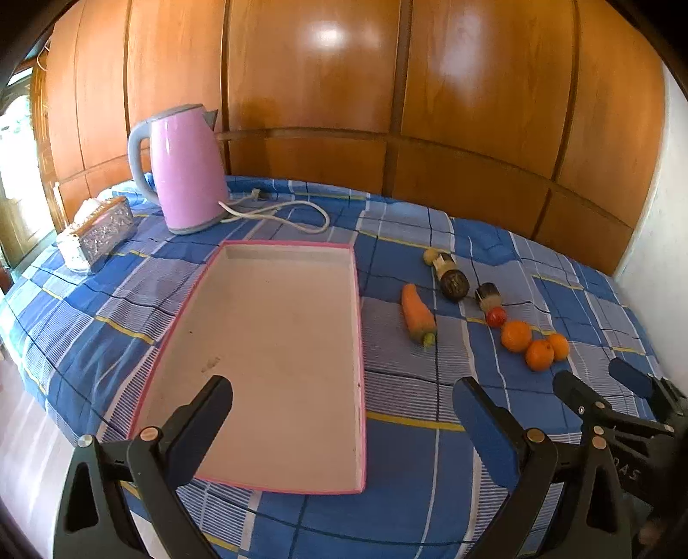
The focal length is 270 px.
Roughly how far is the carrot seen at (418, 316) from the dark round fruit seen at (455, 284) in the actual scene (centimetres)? ~9.0 cm.
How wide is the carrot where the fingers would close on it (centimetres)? ~3.2 cm.
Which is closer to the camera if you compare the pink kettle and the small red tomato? The small red tomato.
